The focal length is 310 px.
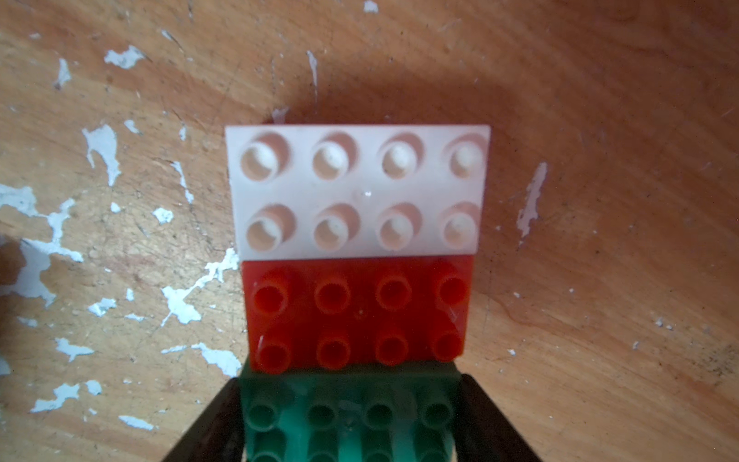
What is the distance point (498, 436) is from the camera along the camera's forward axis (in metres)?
0.076

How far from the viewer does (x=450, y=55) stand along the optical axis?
0.361 feet

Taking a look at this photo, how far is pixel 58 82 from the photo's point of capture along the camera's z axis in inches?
3.72

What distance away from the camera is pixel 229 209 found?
0.114 meters

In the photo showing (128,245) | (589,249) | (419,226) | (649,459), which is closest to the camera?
(419,226)

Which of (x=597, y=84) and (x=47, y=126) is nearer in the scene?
(x=47, y=126)

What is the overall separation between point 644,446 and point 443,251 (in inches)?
7.35

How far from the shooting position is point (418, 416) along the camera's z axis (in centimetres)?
9.1

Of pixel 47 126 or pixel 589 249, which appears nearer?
pixel 47 126

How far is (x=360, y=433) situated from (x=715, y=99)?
0.583 ft

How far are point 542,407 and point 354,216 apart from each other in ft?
0.484

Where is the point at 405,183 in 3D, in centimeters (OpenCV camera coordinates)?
(0.9, -1.1, 7.7)

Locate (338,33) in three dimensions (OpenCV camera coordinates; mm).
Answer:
(-11, -63, 103)

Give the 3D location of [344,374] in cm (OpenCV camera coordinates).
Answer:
(-0.7, 3.7, 8.7)

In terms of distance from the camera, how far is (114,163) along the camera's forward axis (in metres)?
0.104

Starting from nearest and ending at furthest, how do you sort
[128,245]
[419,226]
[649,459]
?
[419,226] → [128,245] → [649,459]

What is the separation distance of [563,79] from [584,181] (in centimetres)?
3.9

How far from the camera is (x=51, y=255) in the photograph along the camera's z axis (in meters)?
0.109

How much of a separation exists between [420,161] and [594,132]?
0.304 feet

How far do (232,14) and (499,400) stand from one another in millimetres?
188

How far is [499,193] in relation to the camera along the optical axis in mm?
127

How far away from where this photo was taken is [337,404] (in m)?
0.088

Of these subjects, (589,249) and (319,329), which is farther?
(589,249)
